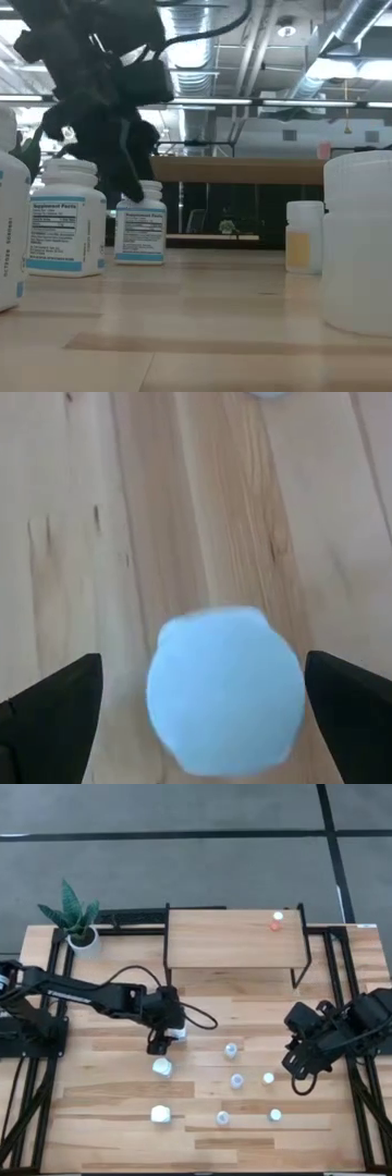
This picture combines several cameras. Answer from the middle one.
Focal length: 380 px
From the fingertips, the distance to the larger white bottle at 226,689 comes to 21 millimeters.
